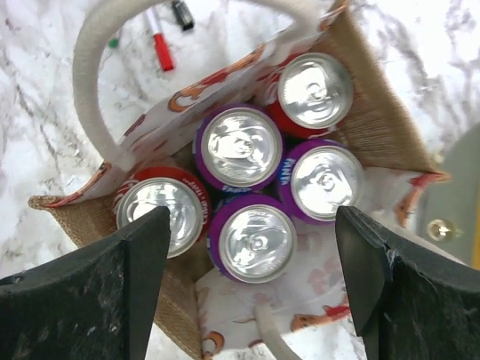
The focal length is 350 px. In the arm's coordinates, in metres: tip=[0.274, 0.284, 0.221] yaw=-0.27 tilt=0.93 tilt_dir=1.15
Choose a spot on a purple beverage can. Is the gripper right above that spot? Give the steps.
Purple beverage can: at (322, 175)
Where the gripper would land: (231, 200)
Error right in the image ≈ 0.063 m
Error up in the image ≈ 0.016 m
Image right, in the arm's axes = (cos(yaw), sin(yaw)) = (cos(-0.27), sin(-0.27)) = (0.964, -0.267)
Image up, in the arm's axes = (-sin(yaw), cos(yaw)) = (0.267, 0.964)
Move = error right × image right + error up × image up = 0.063 × (0.964, -0.267) + 0.016 × (0.267, 0.964) = (0.065, -0.001) m
Target = tip + move = (0.274, 0.284) + (0.065, -0.001) = (0.339, 0.283) m
Length of the move = √(0.065² + (-0.001)²) = 0.065 m
Lined up (within 0.02 m)? 0.065 ≥ 0.02, so no
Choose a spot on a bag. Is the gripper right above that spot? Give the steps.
Bag: at (377, 131)
Where the gripper would land: (231, 200)
Error right in the image ≈ 0.112 m
Error up in the image ≈ 0.050 m
Image right, in the arm's axes = (cos(yaw), sin(yaw)) = (cos(-0.27), sin(-0.27)) = (0.964, -0.267)
Image up, in the arm's axes = (-sin(yaw), cos(yaw)) = (0.267, 0.964)
Move = error right × image right + error up × image up = 0.112 × (0.964, -0.267) + 0.050 × (0.267, 0.964) = (0.121, 0.018) m
Target = tip + move = (0.274, 0.284) + (0.121, 0.018) = (0.395, 0.302) m
Length of the move = √(0.121² + 0.018²) = 0.122 m
Lined up (within 0.02 m)? 0.122 ≥ 0.02, so no
